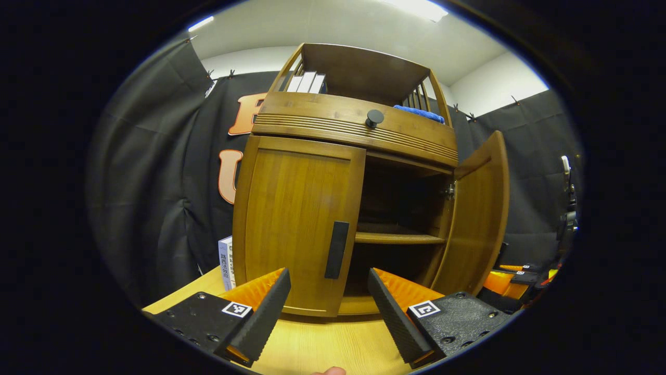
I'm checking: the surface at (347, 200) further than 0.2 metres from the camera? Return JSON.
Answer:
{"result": true}
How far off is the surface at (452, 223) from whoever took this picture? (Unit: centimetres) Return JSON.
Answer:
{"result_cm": 35.8}
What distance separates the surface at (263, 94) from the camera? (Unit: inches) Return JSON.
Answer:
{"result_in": 28.5}
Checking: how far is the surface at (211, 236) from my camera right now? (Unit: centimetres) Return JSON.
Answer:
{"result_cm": 77.6}
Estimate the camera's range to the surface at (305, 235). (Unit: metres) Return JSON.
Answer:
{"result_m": 0.331}
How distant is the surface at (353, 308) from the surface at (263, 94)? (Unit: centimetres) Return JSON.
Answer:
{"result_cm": 116.9}
